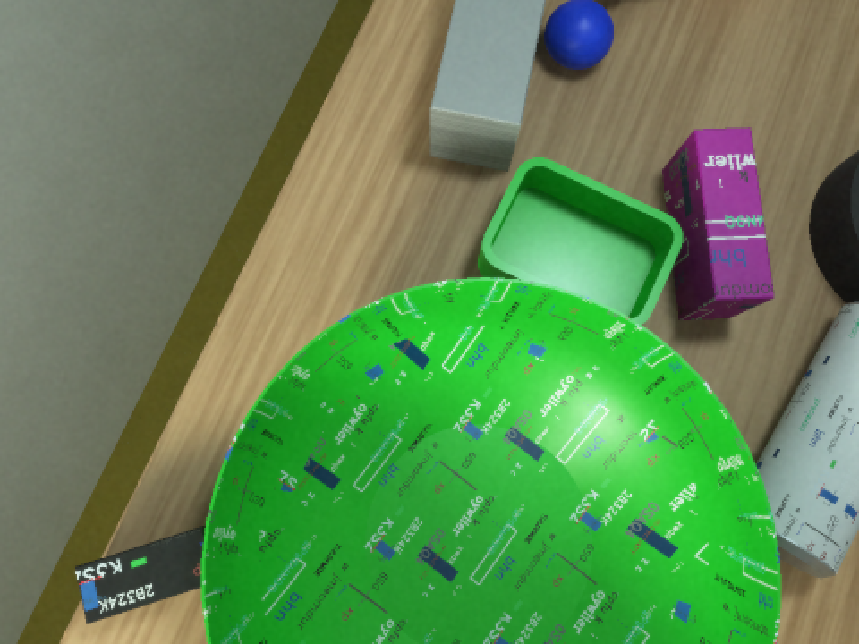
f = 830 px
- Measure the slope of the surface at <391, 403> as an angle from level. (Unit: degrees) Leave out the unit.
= 37
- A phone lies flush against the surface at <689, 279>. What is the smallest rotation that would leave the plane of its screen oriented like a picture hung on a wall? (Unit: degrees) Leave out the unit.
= 0
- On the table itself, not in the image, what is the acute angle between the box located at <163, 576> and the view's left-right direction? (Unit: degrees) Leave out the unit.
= 17
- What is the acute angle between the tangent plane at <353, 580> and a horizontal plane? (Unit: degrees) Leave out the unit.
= 30
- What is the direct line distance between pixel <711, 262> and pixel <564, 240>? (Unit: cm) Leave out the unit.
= 8.8
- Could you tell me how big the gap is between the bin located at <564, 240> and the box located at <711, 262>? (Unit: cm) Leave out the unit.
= 0.5
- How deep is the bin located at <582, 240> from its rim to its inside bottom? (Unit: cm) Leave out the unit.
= 3.6
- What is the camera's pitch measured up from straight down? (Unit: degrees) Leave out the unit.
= 9
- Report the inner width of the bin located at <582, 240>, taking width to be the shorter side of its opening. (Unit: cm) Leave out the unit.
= 5.6
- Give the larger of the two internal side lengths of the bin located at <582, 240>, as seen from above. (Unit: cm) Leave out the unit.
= 8.5
